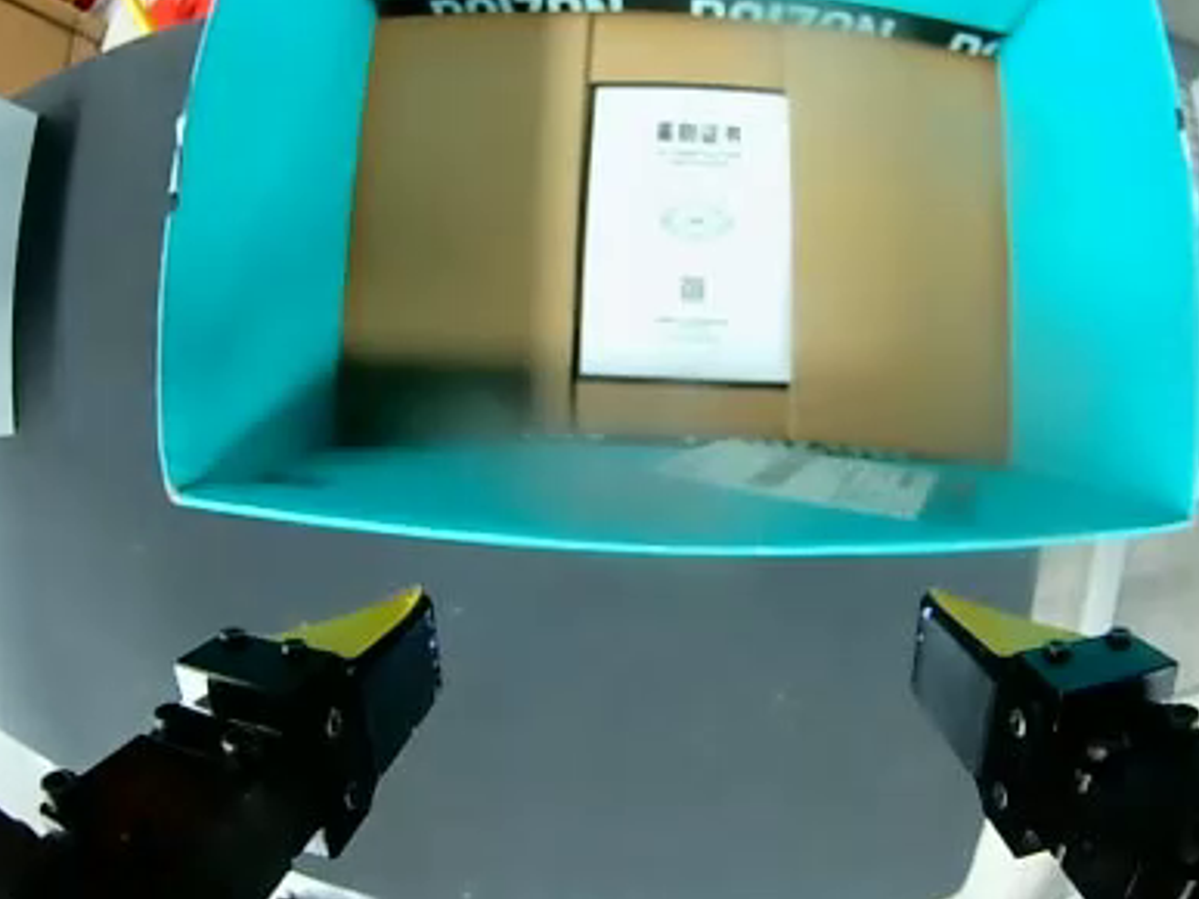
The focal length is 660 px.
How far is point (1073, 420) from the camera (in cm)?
28.1
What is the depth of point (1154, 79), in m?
0.204
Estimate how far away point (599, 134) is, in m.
0.345
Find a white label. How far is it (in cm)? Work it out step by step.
Position in the image: (689, 289)
Edge pixels: (587, 230), (788, 238)
Size in pixels = √((788 - 587)² + (238 - 230)²) = 201 px
Actual size ≈ 10.9 cm
Distance = focal length · actual size / size in pixels = 660 · 10.9 / 201 = 35.8 cm
